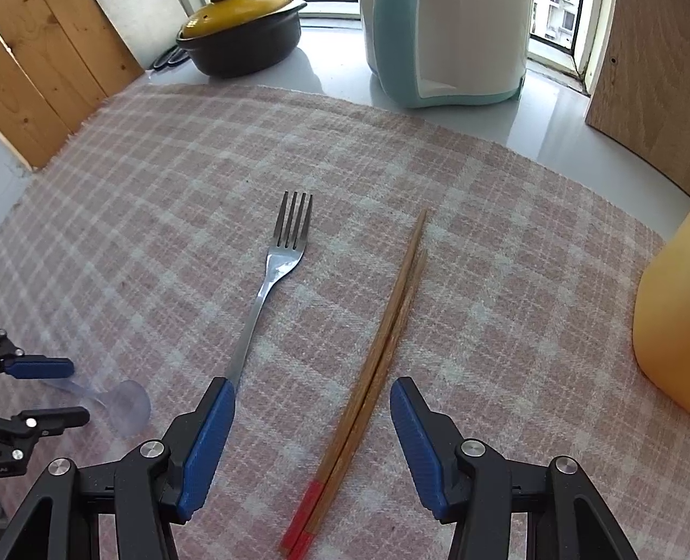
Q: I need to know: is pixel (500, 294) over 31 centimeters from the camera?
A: no
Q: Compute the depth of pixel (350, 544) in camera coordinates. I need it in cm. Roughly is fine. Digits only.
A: 13
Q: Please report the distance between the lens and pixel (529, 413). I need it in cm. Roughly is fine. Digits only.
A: 15
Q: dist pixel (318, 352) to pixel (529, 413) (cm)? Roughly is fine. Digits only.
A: 12
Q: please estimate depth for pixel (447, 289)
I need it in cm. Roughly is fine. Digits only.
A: 19
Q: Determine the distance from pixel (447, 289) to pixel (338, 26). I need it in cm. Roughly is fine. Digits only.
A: 44
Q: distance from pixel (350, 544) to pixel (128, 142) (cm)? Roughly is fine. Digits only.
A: 45
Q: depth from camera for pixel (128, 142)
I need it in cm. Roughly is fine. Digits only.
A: 32
